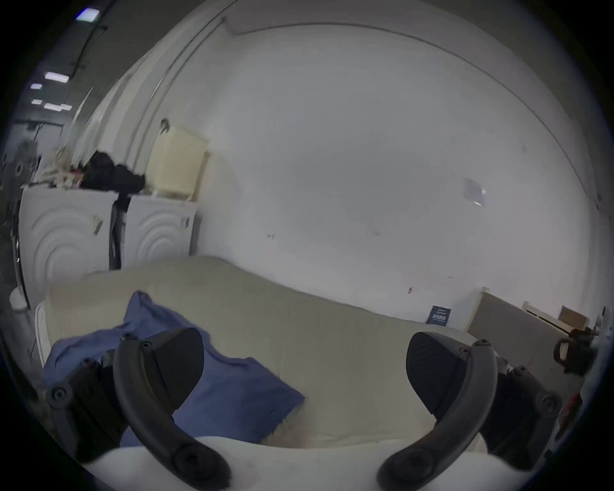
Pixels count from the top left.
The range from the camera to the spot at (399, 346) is 68.4 centimeters.
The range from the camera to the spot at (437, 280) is 101.0 centimeters.
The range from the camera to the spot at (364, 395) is 38.6 centimeters.
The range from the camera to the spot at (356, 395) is 38.5 centimeters.
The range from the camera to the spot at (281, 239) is 118.7 centimeters.
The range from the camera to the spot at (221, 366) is 38.1 centimeters.
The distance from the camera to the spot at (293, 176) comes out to 115.3 centimeters.
